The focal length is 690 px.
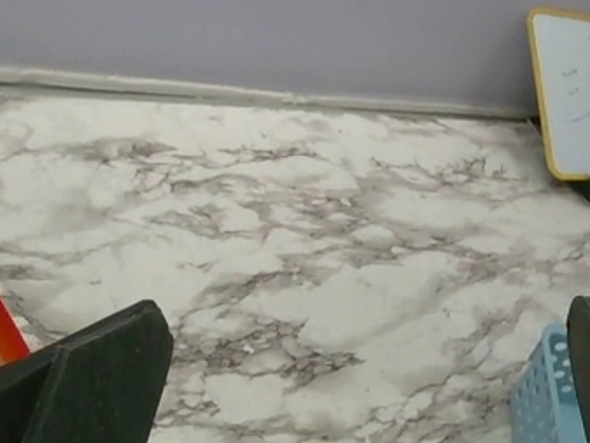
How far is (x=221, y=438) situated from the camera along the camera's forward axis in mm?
477

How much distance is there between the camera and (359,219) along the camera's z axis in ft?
2.185

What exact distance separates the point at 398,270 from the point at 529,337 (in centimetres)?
13.5

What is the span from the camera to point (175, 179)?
647 mm

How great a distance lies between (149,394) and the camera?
0.460ft

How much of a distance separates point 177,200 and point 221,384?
0.189 m

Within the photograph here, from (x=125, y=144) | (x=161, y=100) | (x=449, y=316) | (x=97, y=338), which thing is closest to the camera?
(x=97, y=338)

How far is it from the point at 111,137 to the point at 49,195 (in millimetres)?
93

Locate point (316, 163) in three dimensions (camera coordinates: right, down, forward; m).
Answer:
(0.023, -0.059, 0.710)

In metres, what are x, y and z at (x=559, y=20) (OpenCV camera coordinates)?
(0.321, -0.246, 0.799)

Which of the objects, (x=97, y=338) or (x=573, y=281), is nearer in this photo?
(x=97, y=338)

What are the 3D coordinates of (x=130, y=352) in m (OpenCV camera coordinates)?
(-0.030, 0.024, 0.131)

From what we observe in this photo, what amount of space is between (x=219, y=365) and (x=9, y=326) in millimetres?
272

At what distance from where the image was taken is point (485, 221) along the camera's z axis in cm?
70.8

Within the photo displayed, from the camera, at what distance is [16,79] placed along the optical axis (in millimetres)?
703

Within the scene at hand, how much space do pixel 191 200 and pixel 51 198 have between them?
0.113 metres

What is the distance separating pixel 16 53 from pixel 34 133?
106mm

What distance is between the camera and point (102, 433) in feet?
0.392

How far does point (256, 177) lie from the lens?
67.4 cm

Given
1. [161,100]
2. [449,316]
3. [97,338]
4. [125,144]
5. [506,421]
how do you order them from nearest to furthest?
1. [97,338]
2. [506,421]
3. [449,316]
4. [125,144]
5. [161,100]

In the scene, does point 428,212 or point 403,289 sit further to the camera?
point 428,212

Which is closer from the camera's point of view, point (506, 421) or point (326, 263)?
point (506, 421)

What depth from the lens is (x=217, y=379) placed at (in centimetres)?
51.0
